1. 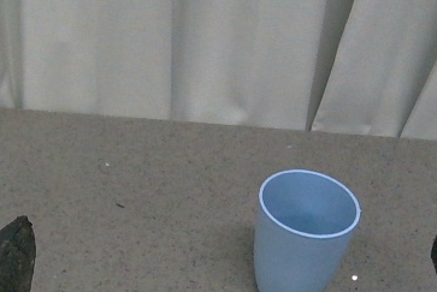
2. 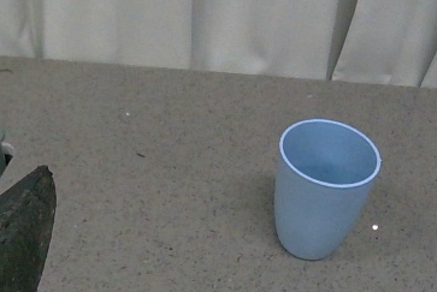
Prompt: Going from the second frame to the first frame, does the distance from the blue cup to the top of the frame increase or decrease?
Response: Increase.

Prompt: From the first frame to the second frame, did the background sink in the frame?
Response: No.

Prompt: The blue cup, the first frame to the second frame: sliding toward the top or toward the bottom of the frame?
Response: Toward the top.

